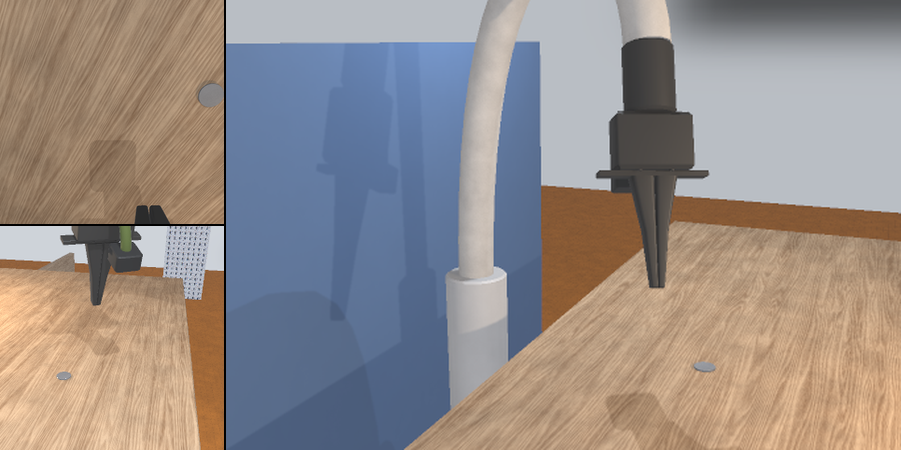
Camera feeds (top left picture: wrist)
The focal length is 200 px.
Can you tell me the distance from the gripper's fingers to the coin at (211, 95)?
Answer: About 5.2 in.
